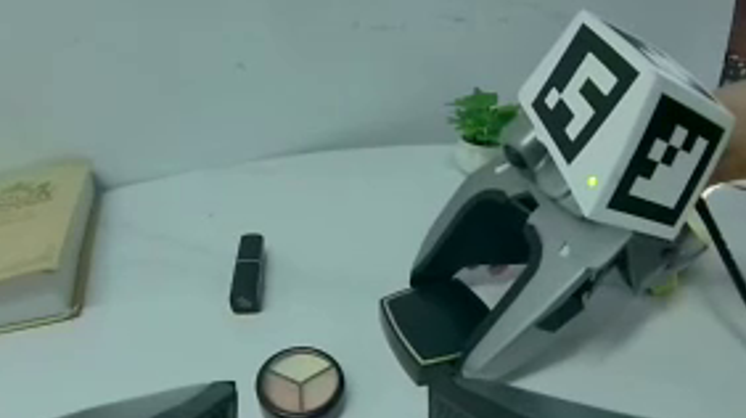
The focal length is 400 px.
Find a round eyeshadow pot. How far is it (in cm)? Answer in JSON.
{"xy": [300, 387], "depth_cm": 20.7}
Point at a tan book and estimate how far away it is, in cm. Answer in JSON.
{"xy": [6, 260], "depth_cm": 24.4}
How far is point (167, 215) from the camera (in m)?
0.397
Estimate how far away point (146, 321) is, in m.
0.266
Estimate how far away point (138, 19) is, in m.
0.390
